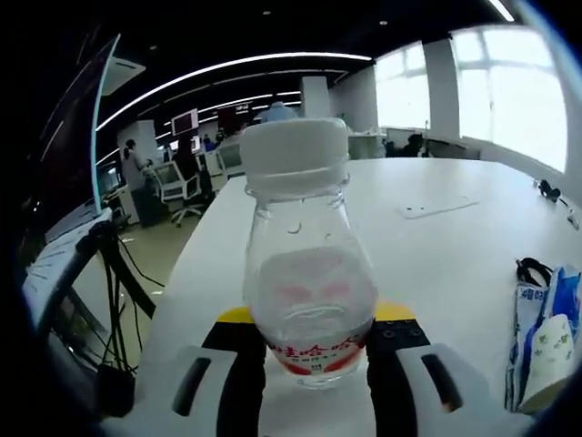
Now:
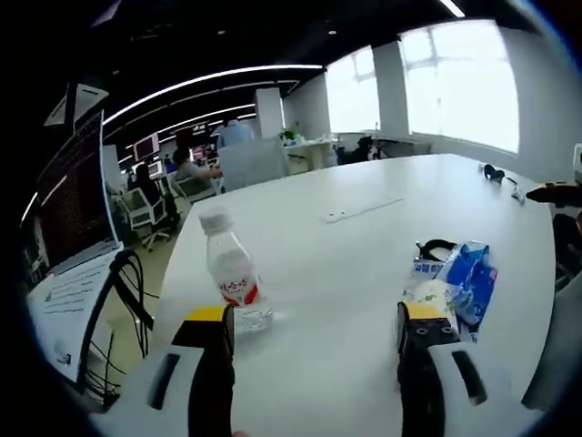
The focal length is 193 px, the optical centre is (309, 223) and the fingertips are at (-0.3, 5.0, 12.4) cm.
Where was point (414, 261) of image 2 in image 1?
[518, 284]
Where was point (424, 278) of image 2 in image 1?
[530, 306]
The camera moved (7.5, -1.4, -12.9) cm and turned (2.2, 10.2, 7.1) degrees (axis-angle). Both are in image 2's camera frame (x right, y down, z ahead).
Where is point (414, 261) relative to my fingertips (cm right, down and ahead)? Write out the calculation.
Same point in image 1: (518, 284)
Lens distortion: too large to triangulate
Depth by eye ≈ 30.3 cm
Right of the camera ≈ 18.6 cm
Down from the camera ≈ 6.7 cm
Offset = (right, down, depth) - fingertips = (18.6, 6.7, 30.3) - (-0.3, 5.0, 12.4) = (18.9, 1.7, 17.9) cm
If I closed now, would that point be between the fingertips? no
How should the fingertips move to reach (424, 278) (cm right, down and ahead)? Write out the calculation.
Same point in image 1: (530, 306)
Lens distortion: too large to triangulate
Depth by eye ≈ 26.9 cm
Right of the camera ≈ 18.9 cm
Down from the camera ≈ 8.9 cm
Offset = (right, down, depth) - fingertips = (18.9, 8.9, 26.9) - (-0.3, 5.0, 12.4) = (19.2, 3.9, 14.5) cm
If I closed now, would that point be between the fingertips? no
